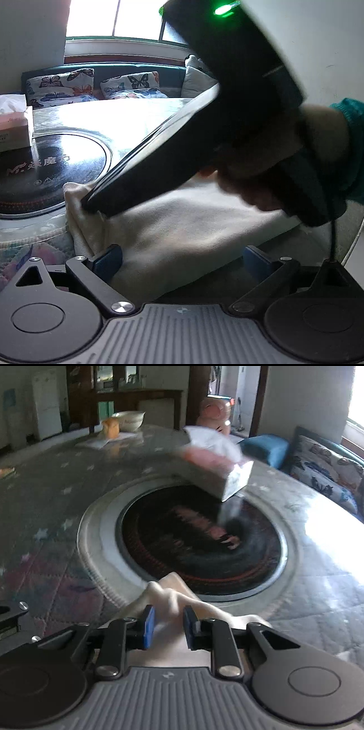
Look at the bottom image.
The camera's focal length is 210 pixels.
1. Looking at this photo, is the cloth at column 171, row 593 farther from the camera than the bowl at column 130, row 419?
no
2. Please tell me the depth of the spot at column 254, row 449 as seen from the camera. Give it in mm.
approx. 1074 millimetres
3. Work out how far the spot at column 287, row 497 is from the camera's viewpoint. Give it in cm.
approx. 37.9 centimetres
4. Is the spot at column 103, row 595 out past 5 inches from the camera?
yes
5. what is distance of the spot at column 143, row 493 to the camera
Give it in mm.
approx. 335 millimetres
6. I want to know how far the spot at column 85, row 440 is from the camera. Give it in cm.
approx. 55.4 centimetres
